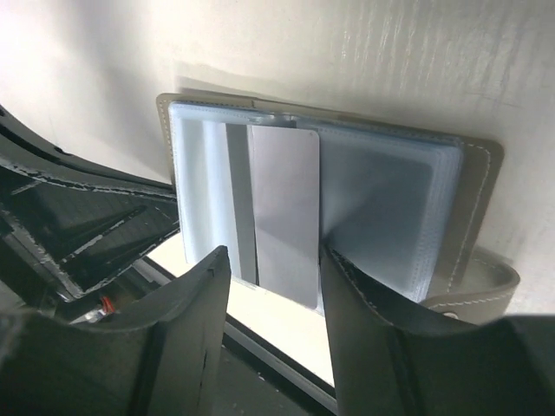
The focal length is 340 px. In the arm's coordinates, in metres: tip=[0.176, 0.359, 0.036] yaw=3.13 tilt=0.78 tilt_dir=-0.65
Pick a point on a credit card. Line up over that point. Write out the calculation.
Credit card: at (285, 208)
Going straight down, the gripper lands at: (299, 236)
Error right in the image ≈ -0.008 m
Error up in the image ≈ 0.013 m
Image right, in the arm's axes = (cos(yaw), sin(yaw)) = (cos(3.13), sin(3.13)) = (-1.000, 0.012)
Image up, in the arm's axes = (-sin(yaw), cos(yaw)) = (-0.012, -1.000)
Move = error right × image right + error up × image up = -0.008 × (-1.000, 0.012) + 0.013 × (-0.012, -1.000) = (0.008, -0.013) m
New position = tip + move = (0.176, 0.359) + (0.008, -0.013) = (0.184, 0.346) m
Length of the move = √(0.008² + (-0.013)²) = 0.015 m
Already lined up (within 0.02 m)? 0.015 < 0.02, so yes
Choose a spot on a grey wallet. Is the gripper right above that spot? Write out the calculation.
Grey wallet: at (468, 200)
Going straight down, the gripper lands at: (299, 236)
Error right in the image ≈ 0.065 m
Error up in the image ≈ 0.034 m
Image right, in the arm's axes = (cos(yaw), sin(yaw)) = (cos(3.13), sin(3.13)) = (-1.000, 0.012)
Image up, in the arm's axes = (-sin(yaw), cos(yaw)) = (-0.012, -1.000)
Move = error right × image right + error up × image up = 0.065 × (-1.000, 0.012) + 0.034 × (-0.012, -1.000) = (-0.065, -0.033) m
New position = tip + move = (0.176, 0.359) + (-0.065, -0.033) = (0.111, 0.326) m
Length of the move = √((-0.065)² + (-0.033)²) = 0.073 m
Lined up (within 0.02 m)? 0.073 ≥ 0.02, so no
